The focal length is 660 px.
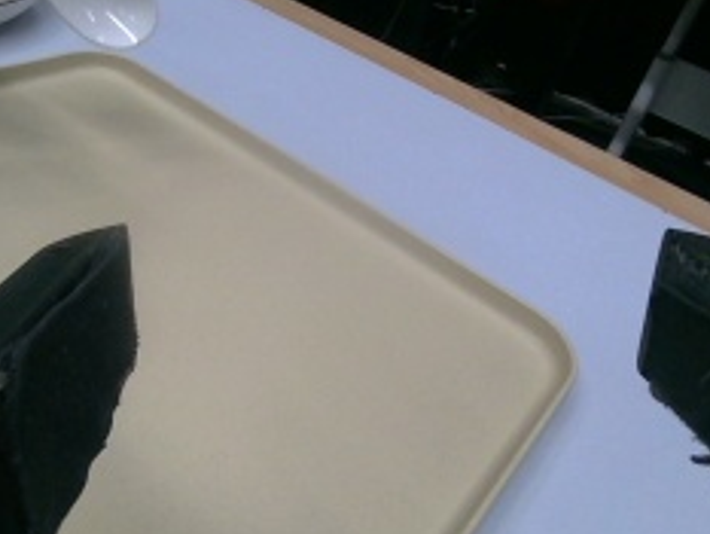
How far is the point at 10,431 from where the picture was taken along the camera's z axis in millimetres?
63

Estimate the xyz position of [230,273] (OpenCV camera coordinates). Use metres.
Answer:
(-0.061, 0.003, 0.321)

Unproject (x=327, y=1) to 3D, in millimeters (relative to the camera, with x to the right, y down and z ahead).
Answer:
(-75, -708, 1733)

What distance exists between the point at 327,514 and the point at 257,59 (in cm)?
38.8

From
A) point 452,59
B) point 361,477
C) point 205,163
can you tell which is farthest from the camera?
point 452,59

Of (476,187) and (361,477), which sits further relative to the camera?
(476,187)

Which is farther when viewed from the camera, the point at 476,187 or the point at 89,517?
the point at 476,187

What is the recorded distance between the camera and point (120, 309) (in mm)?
86

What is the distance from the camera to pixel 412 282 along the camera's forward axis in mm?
347

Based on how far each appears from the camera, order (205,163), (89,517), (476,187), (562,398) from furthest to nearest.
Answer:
(476,187) → (205,163) → (562,398) → (89,517)

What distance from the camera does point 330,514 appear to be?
0.786 ft

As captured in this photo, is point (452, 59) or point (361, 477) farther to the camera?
point (452, 59)

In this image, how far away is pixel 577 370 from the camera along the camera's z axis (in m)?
0.329

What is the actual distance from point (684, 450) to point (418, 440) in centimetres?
12.6

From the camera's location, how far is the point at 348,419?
0.273m

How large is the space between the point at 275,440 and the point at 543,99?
1.963 m

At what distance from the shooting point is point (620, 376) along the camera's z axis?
0.334 meters

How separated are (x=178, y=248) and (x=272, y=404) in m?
0.102

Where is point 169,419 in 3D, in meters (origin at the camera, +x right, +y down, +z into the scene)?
(-0.071, 0.058, 0.253)

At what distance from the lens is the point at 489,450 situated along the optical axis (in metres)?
0.277

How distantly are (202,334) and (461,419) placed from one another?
0.117 m

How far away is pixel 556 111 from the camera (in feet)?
6.549

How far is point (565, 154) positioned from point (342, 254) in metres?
0.282
